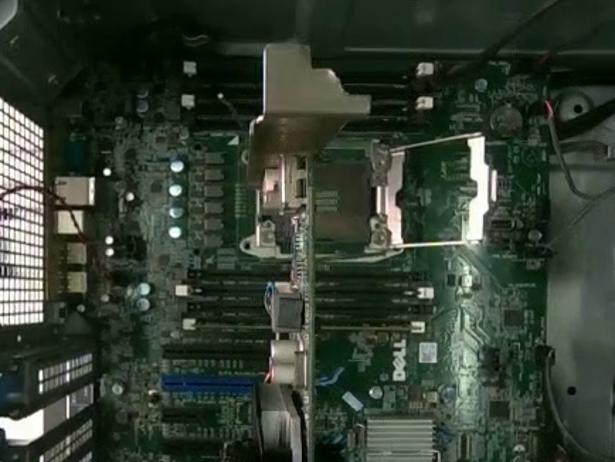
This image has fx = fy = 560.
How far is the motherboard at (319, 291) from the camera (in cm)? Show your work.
Real span: about 29.0 cm
Edge pixels: (87, 291), (544, 291)
Span in the image = 544 - 87 = 457 px
Depth = focal length * real span / span in the image = 560 * 29.0 / 457 = 35.5 cm
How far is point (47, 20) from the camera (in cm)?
25.7
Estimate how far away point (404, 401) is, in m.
0.355
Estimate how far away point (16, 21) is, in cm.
22.9
